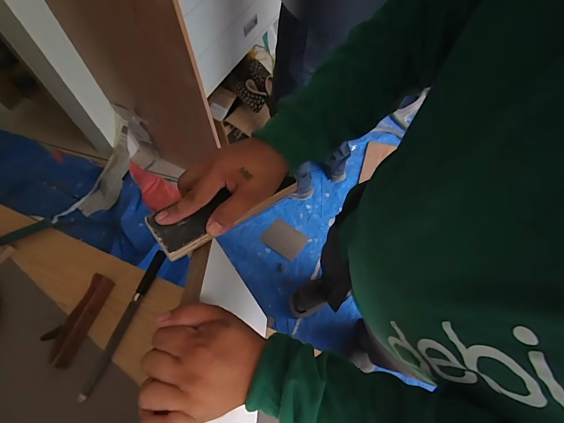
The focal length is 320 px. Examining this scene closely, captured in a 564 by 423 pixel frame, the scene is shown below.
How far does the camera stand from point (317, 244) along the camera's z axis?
57.41 inches

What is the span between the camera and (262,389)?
0.959ft

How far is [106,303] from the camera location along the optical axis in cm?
73.0

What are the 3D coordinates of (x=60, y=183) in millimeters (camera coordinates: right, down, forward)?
(-1146, -144, 1660)

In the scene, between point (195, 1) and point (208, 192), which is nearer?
point (208, 192)

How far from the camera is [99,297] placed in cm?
71.8

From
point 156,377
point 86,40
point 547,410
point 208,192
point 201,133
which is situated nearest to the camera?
point 547,410

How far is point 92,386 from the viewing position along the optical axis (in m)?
0.65

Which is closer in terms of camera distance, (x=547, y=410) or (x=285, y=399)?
(x=547, y=410)

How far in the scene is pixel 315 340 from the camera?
1.22m

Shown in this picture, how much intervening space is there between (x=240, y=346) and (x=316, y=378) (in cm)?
7.5

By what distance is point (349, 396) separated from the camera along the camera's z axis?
280mm

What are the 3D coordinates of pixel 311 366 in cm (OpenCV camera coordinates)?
(2.8, 14.3, 29.6)

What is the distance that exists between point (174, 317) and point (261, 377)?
0.10m

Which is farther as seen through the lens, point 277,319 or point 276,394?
point 277,319

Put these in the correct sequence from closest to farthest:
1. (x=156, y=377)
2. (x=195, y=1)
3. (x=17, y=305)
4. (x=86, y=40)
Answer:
(x=156, y=377) < (x=17, y=305) < (x=195, y=1) < (x=86, y=40)

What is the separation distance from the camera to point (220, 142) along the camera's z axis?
1.49 meters

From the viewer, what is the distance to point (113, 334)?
0.70 metres

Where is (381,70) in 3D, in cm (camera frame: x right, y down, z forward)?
(11.6, -16.5, 37.4)

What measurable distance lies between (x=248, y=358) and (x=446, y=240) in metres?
0.21

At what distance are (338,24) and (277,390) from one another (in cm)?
141.5

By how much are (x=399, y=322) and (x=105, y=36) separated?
1.29m

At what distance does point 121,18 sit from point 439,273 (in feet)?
3.81
